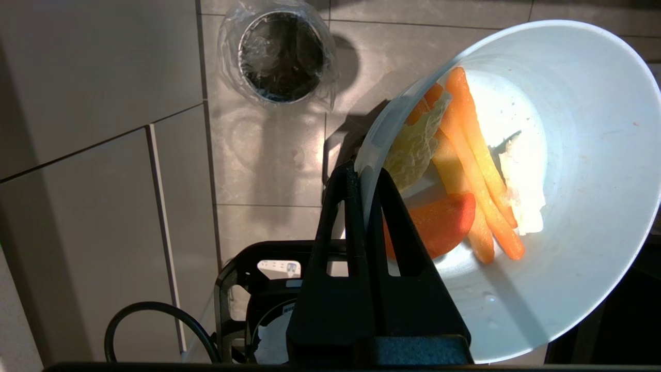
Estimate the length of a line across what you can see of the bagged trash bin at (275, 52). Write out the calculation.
Actual span: about 25.9 cm
Opposite edges: (217, 50), (335, 55)
Span in pixels = sqrt((335 - 217)^2 + (55 - 50)^2) = 118 px
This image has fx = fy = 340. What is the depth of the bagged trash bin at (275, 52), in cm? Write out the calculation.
Distance from the camera = focal length * actual span / span in pixels = 340 * 25.9 / 118 = 74.6 cm
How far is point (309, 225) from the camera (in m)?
1.204
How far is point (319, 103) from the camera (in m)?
0.824
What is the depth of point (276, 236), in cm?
121.8
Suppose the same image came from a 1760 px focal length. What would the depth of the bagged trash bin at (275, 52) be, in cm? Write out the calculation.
Distance from the camera = focal length * actual span / span in pixels = 1760 * 25.9 / 118 = 386.3 cm
